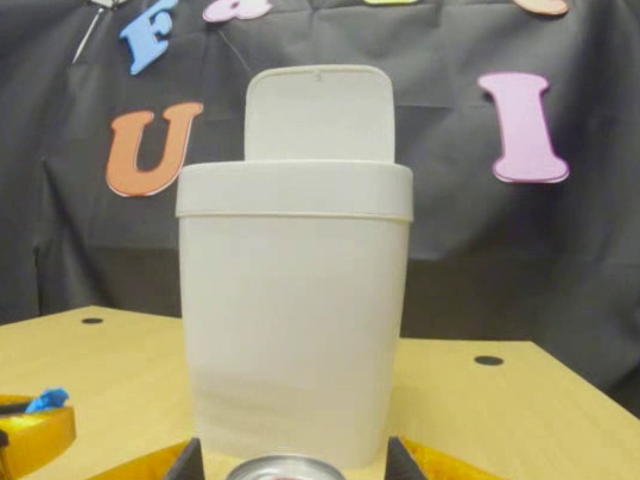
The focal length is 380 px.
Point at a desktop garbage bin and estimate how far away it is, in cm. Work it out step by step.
Pixel: (295, 315)
Endpoints: (178, 253), (407, 271)
Span in the image = sqrt((407 - 178)^2 + (271 - 253)^2) = 230 px
Physical span: about 18.4 cm
Distance = focal length * physical span / span in the image = 380 * 18.4 / 230 = 30.4 cm
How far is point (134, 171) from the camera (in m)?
0.92
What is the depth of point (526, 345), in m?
0.66
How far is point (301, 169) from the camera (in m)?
0.27
